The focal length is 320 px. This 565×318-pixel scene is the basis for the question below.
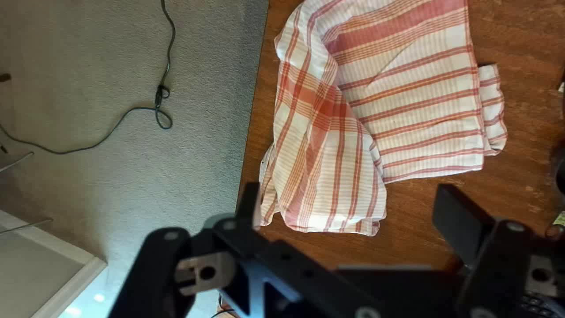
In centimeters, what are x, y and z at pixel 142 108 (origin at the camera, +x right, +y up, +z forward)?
(-67.4, 24.2, 152.9)

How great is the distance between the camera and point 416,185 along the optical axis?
53.6 cm

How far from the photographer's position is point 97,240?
2.145m

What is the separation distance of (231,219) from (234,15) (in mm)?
1225

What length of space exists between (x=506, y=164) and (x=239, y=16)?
1.022m

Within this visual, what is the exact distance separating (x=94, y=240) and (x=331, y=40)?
2.272 metres

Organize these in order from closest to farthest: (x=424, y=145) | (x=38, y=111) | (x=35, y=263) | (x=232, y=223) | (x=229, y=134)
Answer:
(x=232, y=223) < (x=424, y=145) < (x=229, y=134) < (x=38, y=111) < (x=35, y=263)

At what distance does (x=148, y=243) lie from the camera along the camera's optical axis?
0.339 feet

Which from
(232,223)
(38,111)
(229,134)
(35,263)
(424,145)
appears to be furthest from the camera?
(35,263)

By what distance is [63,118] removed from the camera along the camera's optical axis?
1.705m

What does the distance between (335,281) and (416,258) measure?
1.953ft

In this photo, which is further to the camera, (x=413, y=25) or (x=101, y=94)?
(x=101, y=94)

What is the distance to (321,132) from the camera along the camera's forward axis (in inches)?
17.90

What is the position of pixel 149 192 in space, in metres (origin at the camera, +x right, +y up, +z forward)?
(-0.749, -0.178, 1.787)

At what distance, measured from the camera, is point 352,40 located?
1.494ft

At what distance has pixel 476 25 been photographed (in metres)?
0.413

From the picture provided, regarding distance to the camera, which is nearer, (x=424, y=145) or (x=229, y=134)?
(x=424, y=145)

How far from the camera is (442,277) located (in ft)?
0.304

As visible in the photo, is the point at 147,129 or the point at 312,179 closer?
the point at 312,179

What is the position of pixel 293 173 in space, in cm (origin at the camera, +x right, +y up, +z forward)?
(1.3, -2.1, 50.4)

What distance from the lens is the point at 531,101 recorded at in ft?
1.425

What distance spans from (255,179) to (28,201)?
2257 mm

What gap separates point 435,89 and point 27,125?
2.132m
